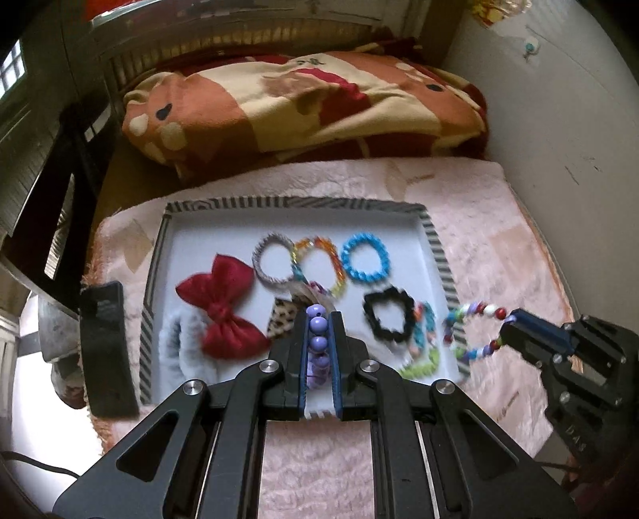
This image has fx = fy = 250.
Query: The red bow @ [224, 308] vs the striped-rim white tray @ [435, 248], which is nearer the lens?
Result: the red bow
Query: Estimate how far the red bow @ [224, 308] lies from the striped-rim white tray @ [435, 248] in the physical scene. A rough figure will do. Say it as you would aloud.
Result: twenty-five centimetres
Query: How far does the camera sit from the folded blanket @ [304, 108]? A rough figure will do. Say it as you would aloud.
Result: twenty-seven centimetres
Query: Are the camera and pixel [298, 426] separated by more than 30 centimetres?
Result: no
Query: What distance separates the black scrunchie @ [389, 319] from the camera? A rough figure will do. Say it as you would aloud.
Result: twenty-six centimetres
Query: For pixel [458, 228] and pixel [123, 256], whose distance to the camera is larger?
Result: pixel [458, 228]
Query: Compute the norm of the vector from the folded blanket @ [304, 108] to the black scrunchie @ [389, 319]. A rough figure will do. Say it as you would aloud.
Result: twenty-eight centimetres
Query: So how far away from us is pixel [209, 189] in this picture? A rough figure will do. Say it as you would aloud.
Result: twenty-eight centimetres
